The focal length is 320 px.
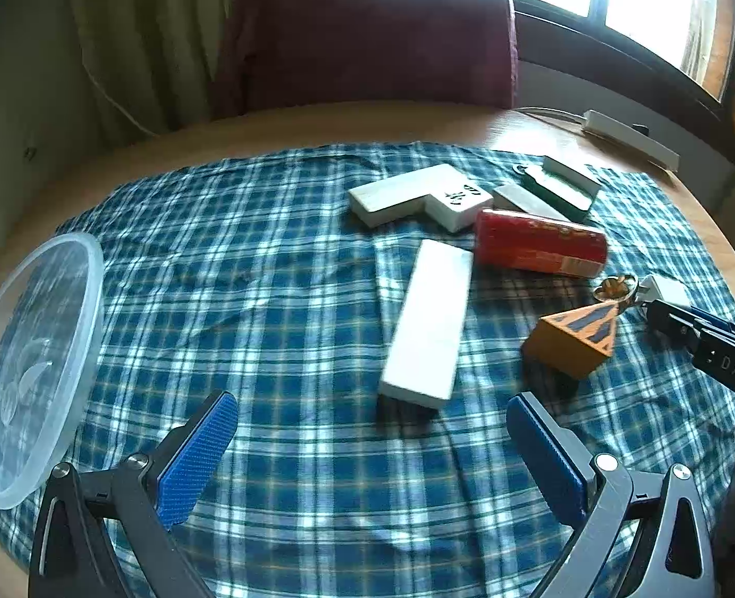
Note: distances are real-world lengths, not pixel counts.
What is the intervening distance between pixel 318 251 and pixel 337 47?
382 mm

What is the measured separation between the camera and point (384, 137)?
11.66 inches

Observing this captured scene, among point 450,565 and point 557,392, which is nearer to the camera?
point 450,565

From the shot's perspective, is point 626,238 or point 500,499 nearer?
point 500,499

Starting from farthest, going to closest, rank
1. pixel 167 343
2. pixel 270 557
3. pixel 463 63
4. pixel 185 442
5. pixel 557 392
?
pixel 463 63 > pixel 167 343 > pixel 557 392 > pixel 270 557 > pixel 185 442

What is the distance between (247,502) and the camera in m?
0.108

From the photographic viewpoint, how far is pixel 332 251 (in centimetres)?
19.0

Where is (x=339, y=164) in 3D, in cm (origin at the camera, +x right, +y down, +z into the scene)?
(-2.4, -11.7, 25.7)

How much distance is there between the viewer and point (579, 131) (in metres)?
0.365

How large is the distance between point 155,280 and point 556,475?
23.9 cm

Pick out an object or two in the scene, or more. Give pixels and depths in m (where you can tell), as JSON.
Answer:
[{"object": "long white block", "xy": [429, 322], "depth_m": 0.144}, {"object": "clear lid", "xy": [29, 363]}, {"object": "L-shaped white block", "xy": [403, 195], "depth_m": 0.204}, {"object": "wooden table", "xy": [293, 128], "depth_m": 0.323}, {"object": "printed tile", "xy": [458, 203], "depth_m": 0.194}]

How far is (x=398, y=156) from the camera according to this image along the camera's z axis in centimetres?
26.4

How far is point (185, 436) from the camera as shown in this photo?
0.074 m

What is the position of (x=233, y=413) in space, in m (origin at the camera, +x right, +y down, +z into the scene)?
(-0.050, 0.043, 0.105)

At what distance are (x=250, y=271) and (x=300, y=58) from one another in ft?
1.313

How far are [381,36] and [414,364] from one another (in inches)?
18.02

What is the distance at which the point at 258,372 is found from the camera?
14.6 cm

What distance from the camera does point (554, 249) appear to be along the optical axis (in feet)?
0.535
